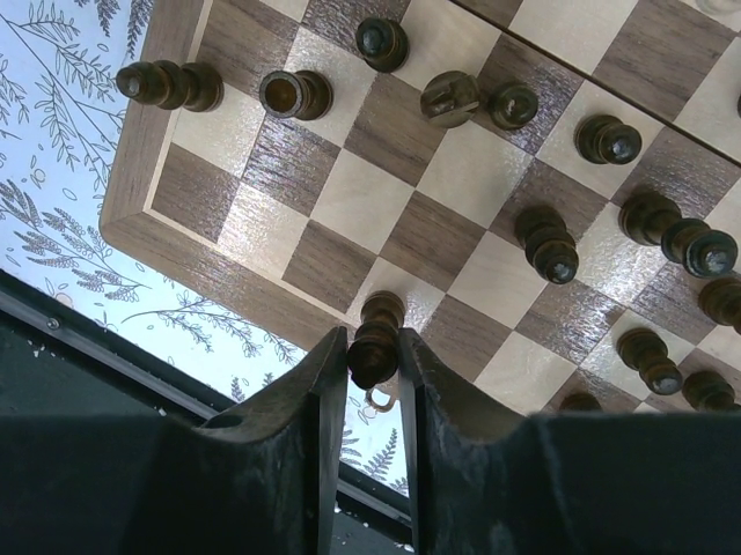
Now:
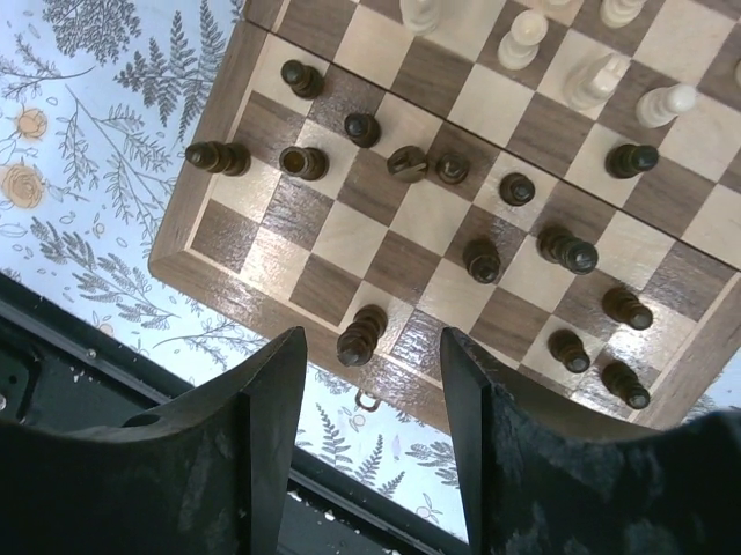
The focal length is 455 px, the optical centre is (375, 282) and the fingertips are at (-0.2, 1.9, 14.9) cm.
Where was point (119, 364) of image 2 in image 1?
[90, 336]
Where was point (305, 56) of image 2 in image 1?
out of view
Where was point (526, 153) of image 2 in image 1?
[621, 83]
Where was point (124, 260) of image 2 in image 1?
[75, 217]
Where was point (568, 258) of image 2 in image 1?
[690, 255]
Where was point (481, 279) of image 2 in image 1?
[553, 277]
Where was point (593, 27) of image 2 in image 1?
out of view
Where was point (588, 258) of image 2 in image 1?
[722, 258]
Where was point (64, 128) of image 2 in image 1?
out of view
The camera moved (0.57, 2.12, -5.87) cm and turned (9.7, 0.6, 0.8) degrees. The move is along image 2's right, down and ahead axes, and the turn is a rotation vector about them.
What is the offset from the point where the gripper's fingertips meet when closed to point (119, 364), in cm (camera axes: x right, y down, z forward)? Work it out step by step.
Same point in image 1: (90, 336)
Lens distortion: small
With the camera's turn undone = (90, 336) rotated by (-9.7, -0.6, -0.8) degrees = (74, 421)
Shift in y = 421 - 364 = 57 px
Pixels from centre = 421 - 282 = 139 px
Depth = (focal length × move down - pixels from centre × move ahead) / shift = (455 × 2.12 - 139 × (-5.87)) / 57 = (964.6 - (-815.93)) / 57 = 1780.53 / 57 = 31.2 cm
Right of the camera ≈ -17.7 cm
Down from the camera ≈ 5.7 cm
From the fingertips = (right, down, depth) - fingertips = (-17.7, 5.7, 31.2) - (-0.2, 1.9, 14.9) = (-17.5, 3.8, 16.3) cm
Is that point where the fingertips would close? no
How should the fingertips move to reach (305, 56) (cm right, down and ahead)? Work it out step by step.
Same point in image 1: out of view, so can't triangulate
Depth ≈ 21.8 cm
Right of the camera ≈ -3.4 cm
Down from the camera ≈ -11.0 cm
From the fingertips = (right, down, depth) - fingertips = (-3.4, -11.0, 21.8) - (-0.2, 1.9, 14.9) = (-3.2, -12.9, 6.9) cm
Is that point where the fingertips would close? no
